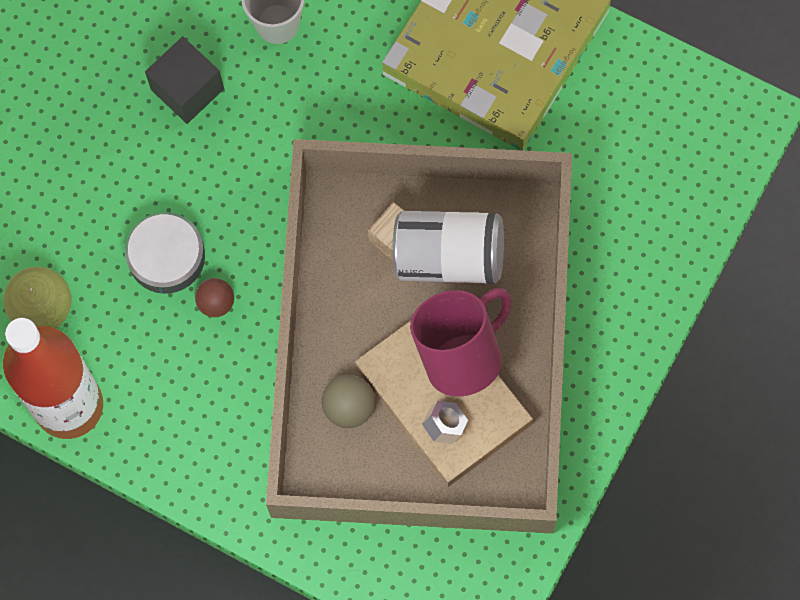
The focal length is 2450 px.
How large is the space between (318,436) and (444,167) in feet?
1.06

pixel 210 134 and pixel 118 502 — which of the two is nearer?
pixel 210 134

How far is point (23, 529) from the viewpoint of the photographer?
3244 mm

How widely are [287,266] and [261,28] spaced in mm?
280

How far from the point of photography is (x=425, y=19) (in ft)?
8.90

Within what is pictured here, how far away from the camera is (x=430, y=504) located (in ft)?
8.30

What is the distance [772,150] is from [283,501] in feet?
2.20

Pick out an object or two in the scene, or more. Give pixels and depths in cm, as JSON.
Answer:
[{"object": "ball", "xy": [214, 297], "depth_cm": 263.0}, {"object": "cup", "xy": [274, 18], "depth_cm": 275.6}]

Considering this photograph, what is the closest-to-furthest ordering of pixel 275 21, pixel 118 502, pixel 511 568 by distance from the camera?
pixel 511 568 < pixel 275 21 < pixel 118 502

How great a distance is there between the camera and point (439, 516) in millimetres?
2540

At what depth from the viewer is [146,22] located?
276.2cm

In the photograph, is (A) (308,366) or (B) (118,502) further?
(B) (118,502)

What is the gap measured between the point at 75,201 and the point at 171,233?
4.97 inches

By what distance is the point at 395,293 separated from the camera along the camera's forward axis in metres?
2.67

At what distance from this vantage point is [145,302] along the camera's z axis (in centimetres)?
267.4

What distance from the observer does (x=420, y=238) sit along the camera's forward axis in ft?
8.41

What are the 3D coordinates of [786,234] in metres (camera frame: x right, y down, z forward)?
(0.525, -0.089, 3.332)

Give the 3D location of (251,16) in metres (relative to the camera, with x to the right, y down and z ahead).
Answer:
(-0.162, -0.310, 2.679)
